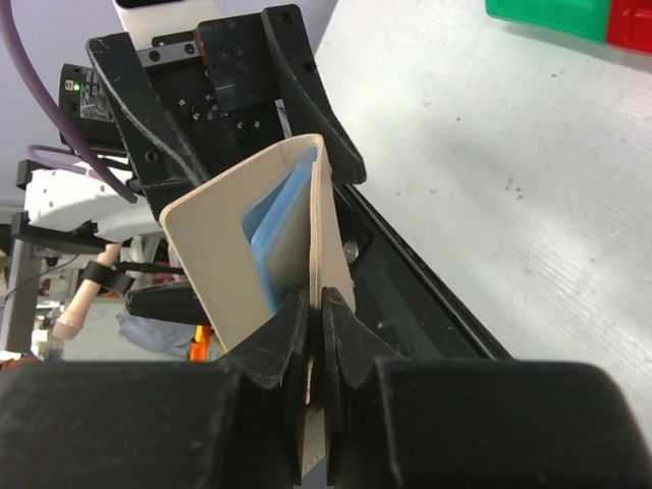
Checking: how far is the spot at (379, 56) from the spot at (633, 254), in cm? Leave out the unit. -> 38.7
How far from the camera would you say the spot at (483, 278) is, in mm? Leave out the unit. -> 383
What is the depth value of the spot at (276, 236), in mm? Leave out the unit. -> 137
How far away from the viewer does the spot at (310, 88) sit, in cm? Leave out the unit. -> 21.8
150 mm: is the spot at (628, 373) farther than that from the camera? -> yep
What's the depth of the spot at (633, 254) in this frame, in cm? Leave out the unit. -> 28.8
